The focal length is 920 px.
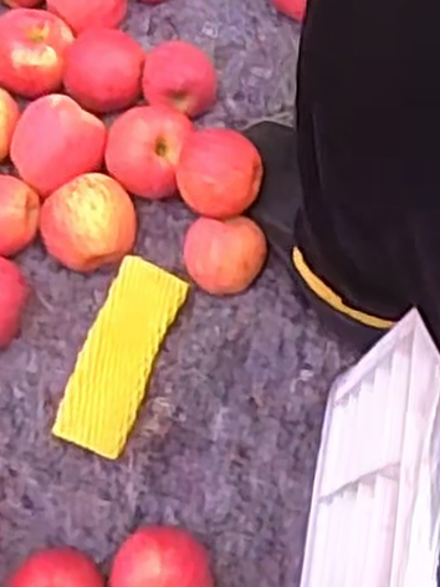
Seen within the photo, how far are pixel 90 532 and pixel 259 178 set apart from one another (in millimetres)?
312

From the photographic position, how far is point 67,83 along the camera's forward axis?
2.553 ft

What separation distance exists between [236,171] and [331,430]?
0.725ft

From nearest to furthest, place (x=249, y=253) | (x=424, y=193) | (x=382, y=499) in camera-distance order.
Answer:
1. (x=424, y=193)
2. (x=382, y=499)
3. (x=249, y=253)

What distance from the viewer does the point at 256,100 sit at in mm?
822

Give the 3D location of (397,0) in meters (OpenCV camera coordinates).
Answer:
(0.080, -0.132, 0.409)

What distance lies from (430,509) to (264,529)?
30.3 cm

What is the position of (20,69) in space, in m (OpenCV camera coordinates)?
(-0.173, -0.194, 0.780)

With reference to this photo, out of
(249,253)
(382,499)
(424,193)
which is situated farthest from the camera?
(249,253)

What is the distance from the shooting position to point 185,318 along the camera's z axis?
77.6 centimetres

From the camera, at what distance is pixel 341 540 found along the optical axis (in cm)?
63.6

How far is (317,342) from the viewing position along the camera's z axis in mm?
781

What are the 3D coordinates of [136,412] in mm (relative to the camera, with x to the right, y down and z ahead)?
(-67, 94, 746)

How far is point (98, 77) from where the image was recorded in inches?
30.49

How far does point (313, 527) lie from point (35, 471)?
22.3cm

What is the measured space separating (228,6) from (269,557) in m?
0.483

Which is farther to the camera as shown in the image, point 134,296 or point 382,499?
point 134,296

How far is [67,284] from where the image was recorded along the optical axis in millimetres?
786

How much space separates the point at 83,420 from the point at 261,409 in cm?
14.8

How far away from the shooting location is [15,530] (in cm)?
74.6

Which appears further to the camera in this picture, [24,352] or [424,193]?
[24,352]

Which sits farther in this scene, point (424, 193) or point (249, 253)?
point (249, 253)

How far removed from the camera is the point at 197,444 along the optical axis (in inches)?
30.53
